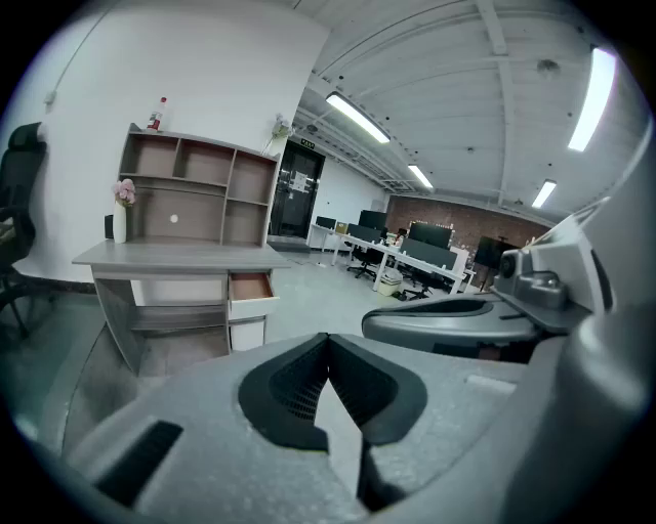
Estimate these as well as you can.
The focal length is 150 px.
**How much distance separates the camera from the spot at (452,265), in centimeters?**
168.2

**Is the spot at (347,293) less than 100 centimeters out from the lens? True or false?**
False

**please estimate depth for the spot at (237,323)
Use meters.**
0.722

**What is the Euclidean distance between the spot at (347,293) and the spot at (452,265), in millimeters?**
1510

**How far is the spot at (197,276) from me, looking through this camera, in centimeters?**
52.5

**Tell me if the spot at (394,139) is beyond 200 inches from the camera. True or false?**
False

